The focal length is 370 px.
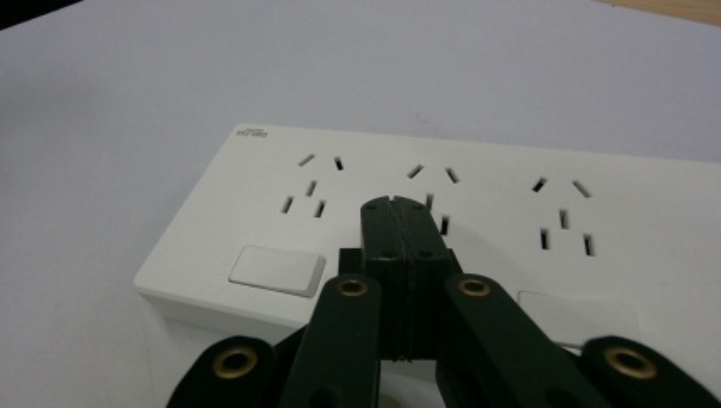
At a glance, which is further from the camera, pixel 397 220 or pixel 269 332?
pixel 269 332

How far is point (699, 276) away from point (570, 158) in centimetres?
5.2

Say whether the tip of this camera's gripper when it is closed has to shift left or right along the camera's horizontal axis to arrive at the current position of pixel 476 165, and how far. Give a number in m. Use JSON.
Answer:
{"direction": "right", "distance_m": 0.035}

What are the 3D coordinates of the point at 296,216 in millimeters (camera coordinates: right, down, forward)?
(-22, 5, 131)

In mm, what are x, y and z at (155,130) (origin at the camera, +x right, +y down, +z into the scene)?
(-119, -43, 214)

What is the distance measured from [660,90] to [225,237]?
0.734ft

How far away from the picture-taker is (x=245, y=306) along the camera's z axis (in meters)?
0.112

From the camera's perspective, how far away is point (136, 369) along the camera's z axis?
12.7 centimetres

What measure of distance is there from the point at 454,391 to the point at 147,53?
0.312 m

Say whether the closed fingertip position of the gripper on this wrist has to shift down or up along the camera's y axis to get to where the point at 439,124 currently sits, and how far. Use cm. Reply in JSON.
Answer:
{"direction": "up", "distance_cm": 4.7}

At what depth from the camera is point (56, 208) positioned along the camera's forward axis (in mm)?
182

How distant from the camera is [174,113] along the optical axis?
22.3 cm

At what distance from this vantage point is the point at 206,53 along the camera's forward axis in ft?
0.875

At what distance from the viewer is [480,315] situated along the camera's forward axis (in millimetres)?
62

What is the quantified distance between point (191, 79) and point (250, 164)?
134mm

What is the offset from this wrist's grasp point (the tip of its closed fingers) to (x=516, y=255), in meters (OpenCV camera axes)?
(0.039, 0.009, 0.001)

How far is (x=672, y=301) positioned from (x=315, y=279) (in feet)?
0.327

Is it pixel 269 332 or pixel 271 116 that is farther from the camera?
pixel 271 116

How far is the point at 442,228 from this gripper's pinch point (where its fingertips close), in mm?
24

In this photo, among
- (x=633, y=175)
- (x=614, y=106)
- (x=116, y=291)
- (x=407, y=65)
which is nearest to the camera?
(x=633, y=175)

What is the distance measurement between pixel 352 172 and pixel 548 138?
10.2 cm

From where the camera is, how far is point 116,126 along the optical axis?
0.221 metres

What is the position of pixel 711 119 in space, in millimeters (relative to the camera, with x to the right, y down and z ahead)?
(167, -40, 174)

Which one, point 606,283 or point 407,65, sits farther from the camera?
point 407,65

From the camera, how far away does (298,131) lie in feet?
0.529

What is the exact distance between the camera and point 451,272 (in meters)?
0.077

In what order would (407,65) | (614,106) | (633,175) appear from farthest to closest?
(407,65) > (614,106) > (633,175)
